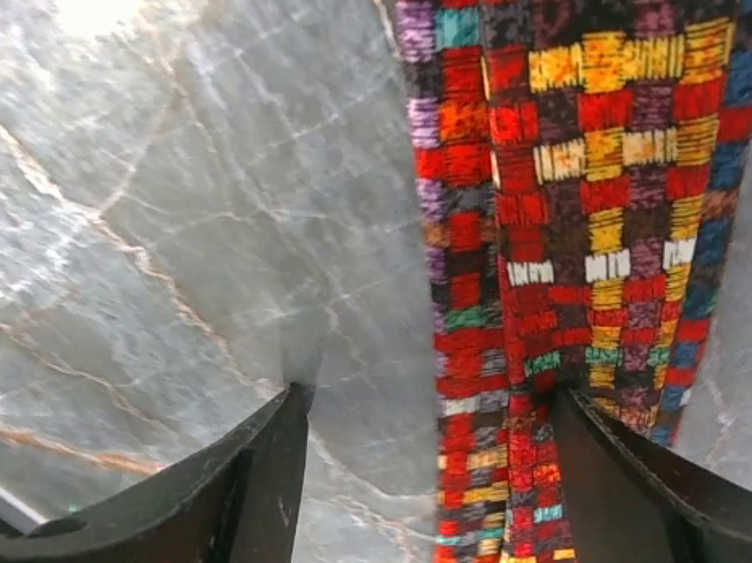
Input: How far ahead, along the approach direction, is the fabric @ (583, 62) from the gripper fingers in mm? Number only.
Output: 9
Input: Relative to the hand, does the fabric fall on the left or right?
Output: right
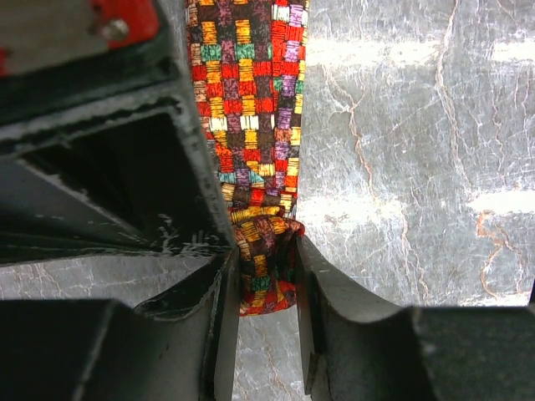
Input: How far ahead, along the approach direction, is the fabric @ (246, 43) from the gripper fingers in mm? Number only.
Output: 55
